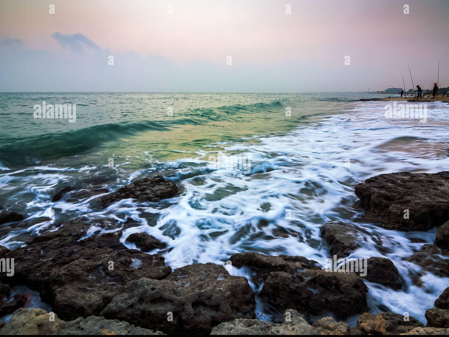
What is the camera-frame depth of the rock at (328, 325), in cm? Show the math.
Edges: (312, 325), (349, 325)
Actual span across the line of sight ≈ 26.8 cm
Apparent span = 349 - 312 = 37 px
Focal length ≈ 260 px
Distance from the camera = focal length · actual span / apparent span = 260 · 26.8 / 37 = 188.3 cm
